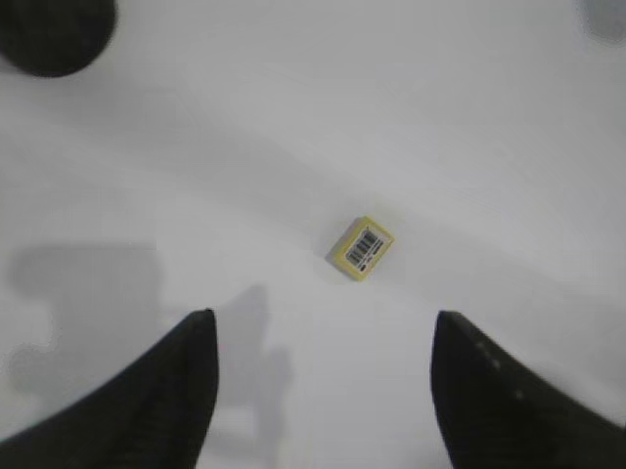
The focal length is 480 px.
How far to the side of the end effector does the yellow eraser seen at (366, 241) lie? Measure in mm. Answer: 26 to the right
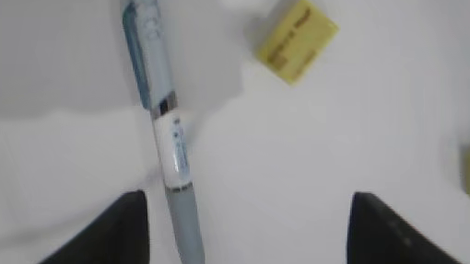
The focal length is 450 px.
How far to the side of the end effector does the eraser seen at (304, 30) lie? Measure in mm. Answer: 24 to the right
